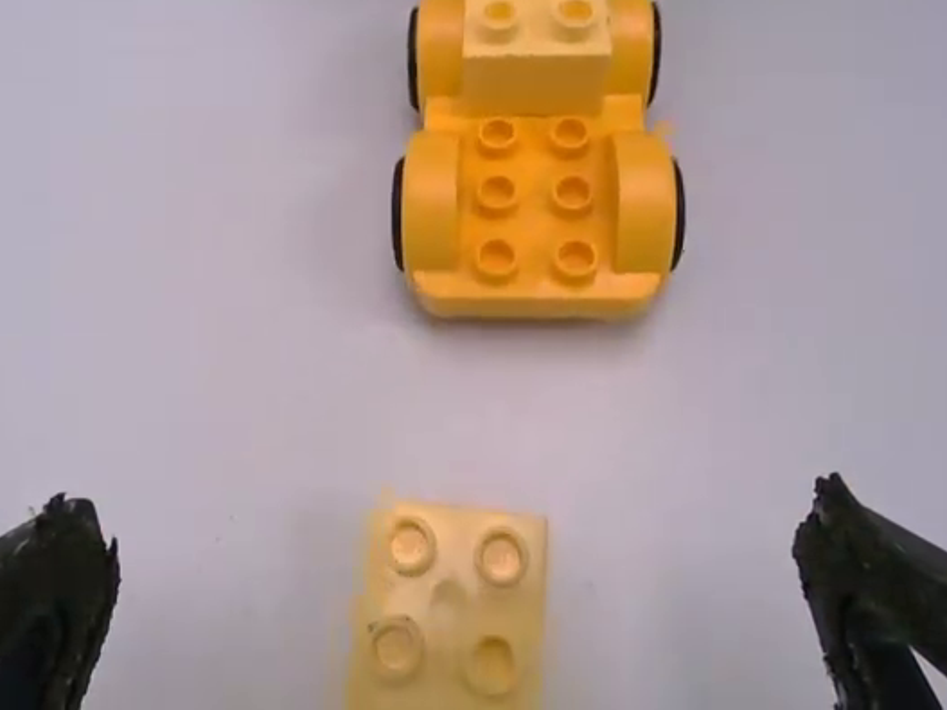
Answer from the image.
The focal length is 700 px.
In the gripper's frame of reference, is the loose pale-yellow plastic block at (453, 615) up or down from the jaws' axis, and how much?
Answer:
down: 0.027 m
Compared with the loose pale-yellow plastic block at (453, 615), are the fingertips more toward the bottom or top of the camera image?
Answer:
top
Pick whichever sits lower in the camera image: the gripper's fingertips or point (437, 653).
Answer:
point (437, 653)
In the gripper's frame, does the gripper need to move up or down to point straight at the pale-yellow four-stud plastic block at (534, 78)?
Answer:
up
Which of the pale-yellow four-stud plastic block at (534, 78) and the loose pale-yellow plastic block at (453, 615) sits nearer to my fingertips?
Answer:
loose pale-yellow plastic block
